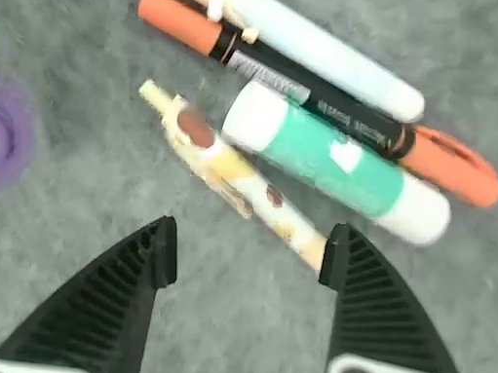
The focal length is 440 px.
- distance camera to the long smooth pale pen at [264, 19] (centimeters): 13.9
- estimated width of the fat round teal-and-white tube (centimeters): 2.0
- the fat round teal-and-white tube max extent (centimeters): 8.5
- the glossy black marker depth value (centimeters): 14.8
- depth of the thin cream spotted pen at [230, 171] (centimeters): 14.8
